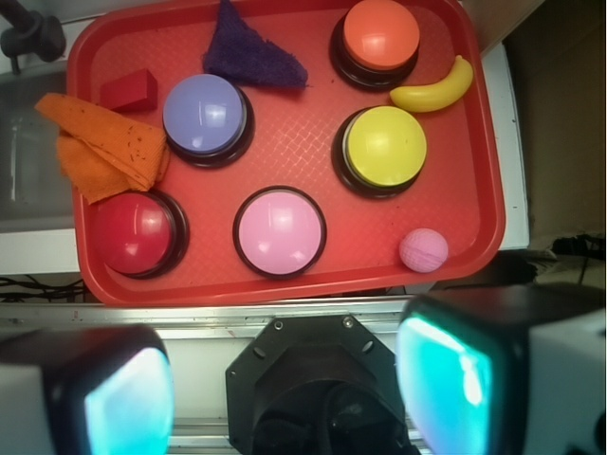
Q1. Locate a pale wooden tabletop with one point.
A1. No pale wooden tabletop visible.

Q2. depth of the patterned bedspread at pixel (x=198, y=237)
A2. Not in view.

Q3. Locate a red tray and estimate the distance from the camera (cm).
A3. (x=284, y=280), 30.1 centimetres

